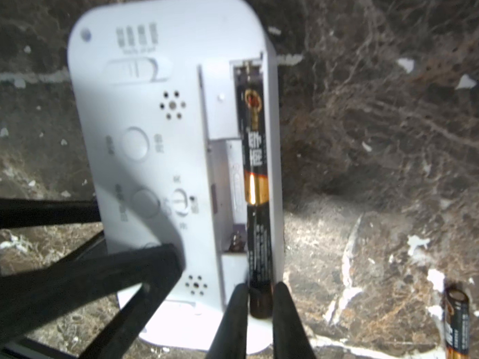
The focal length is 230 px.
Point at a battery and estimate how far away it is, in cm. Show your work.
Pixel: (249, 79)
Opposite edges: (247, 62), (264, 318)
Apparent span = √((264 − 247)² + (318 − 62)²) = 257 px
Real span ≈ 9.5 cm
Depth = focal length × real span ÷ apparent span = 230 × 9.5 ÷ 257 = 8.5 cm
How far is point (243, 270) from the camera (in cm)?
9.6
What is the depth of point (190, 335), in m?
0.105
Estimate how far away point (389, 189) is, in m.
0.124
